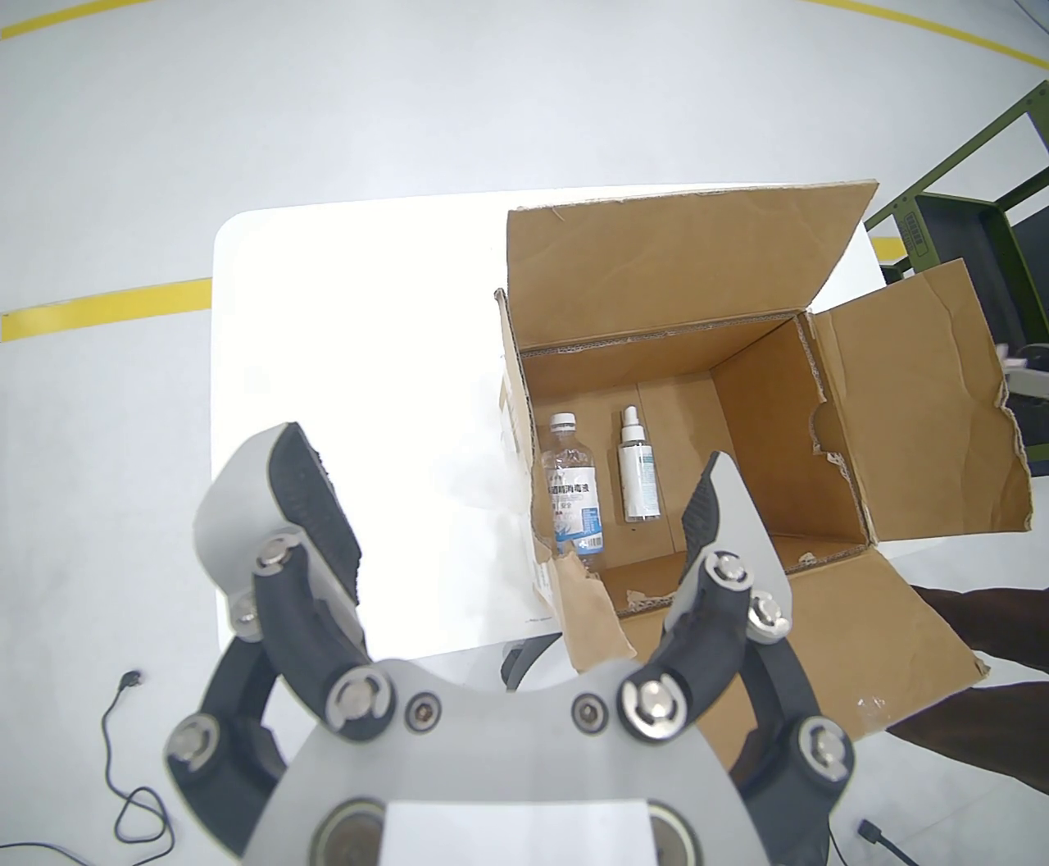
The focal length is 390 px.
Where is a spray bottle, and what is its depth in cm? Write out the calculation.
Position in the image: (638, 480)
Edge pixels: (630, 405), (643, 521)
Apparent size = sqrt((643 - 630)^2 + (521 - 405)^2) = 117 px
Physical size ≈ 14.0 cm
Distance from the camera = focal length * physical size / apparent size = 390 * 14.0 / 117 = 46.7 cm
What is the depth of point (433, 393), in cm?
49.5
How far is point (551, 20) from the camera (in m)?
1.45
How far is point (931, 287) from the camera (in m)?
0.30
